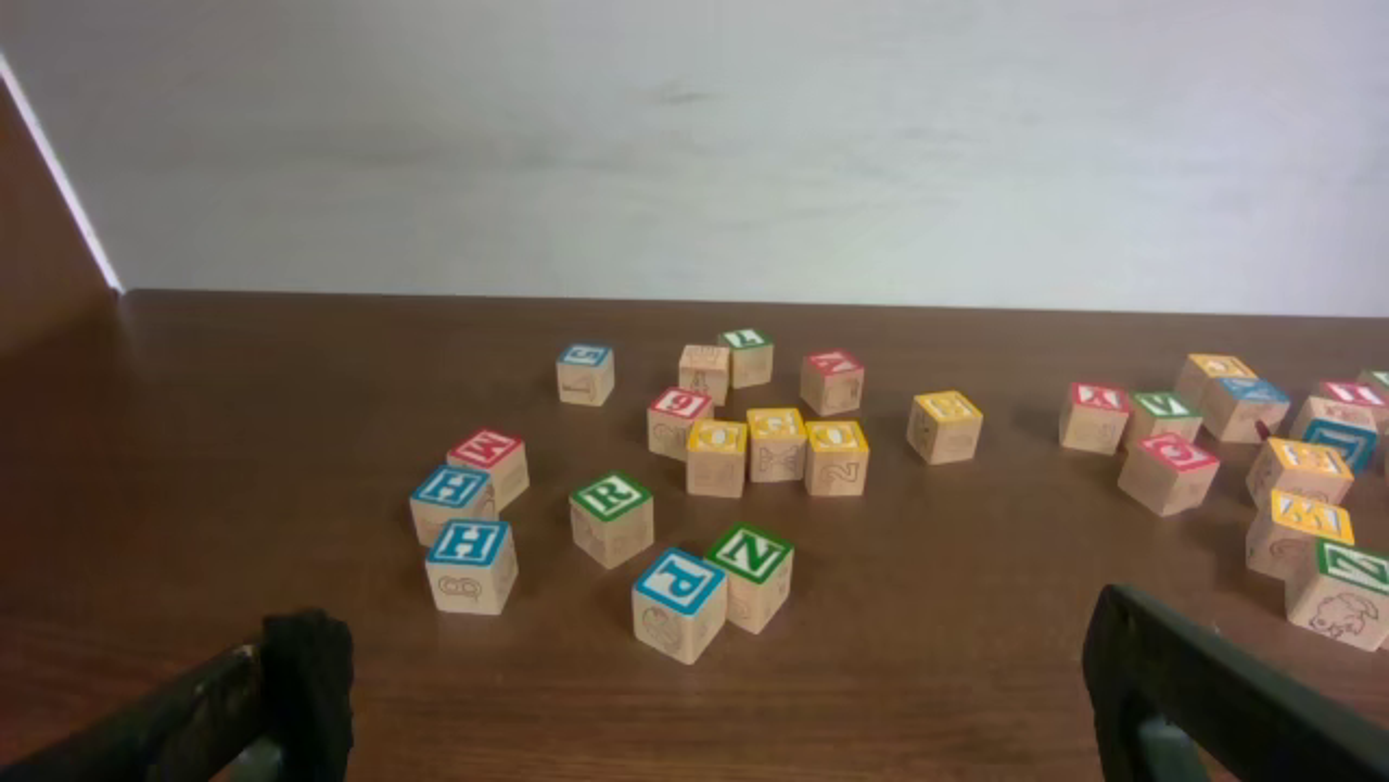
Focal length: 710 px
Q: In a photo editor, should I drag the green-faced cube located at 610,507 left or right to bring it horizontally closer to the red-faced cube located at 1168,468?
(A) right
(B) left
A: A
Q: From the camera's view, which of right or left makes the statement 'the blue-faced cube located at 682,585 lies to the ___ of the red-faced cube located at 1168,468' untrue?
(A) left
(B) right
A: B
